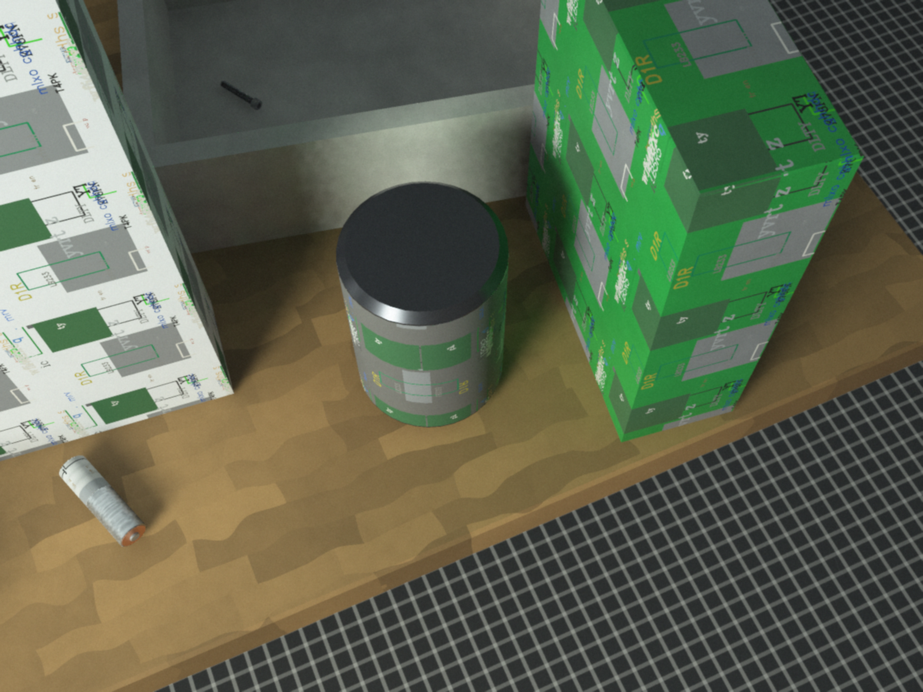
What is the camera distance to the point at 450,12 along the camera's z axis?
2.151 ft

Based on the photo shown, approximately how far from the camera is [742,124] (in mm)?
353

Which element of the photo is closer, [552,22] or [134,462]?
[552,22]

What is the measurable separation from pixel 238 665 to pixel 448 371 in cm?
105.6

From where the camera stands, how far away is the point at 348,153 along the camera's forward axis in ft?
1.73

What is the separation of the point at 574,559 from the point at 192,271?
1056mm

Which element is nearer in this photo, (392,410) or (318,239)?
(392,410)

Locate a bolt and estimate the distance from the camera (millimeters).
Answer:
(240,94), 618 millimeters

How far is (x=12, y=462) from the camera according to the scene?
1.685 feet

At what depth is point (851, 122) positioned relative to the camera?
1.83 meters

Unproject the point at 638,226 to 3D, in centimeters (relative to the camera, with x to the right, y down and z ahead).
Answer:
(6.9, -4.7, 40.6)

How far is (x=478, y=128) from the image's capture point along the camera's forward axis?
531 mm

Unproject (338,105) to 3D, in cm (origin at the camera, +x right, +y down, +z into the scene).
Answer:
(-7.4, -14.3, 61.9)

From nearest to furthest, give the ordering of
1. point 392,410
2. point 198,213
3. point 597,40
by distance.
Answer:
1. point 597,40
2. point 392,410
3. point 198,213

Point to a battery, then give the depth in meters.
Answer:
(102, 500), 0.488 meters

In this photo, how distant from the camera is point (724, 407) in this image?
0.52 meters

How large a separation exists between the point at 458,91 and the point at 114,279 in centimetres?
27.6

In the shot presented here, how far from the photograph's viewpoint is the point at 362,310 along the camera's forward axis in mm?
435

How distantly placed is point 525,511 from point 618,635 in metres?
0.98
